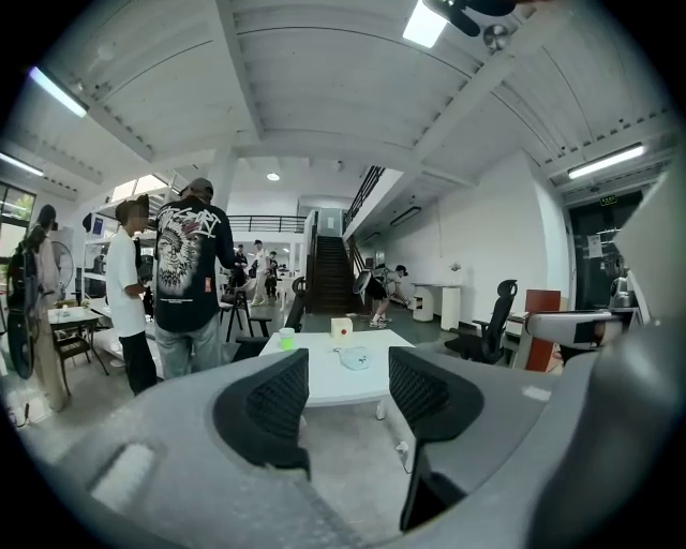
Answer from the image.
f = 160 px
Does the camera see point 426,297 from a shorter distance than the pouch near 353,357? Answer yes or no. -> no
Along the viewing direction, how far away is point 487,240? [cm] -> It's about 199.2 cm away.
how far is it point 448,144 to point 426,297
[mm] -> Roughly 2597 mm in a straight line.
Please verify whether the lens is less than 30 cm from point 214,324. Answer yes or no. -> no
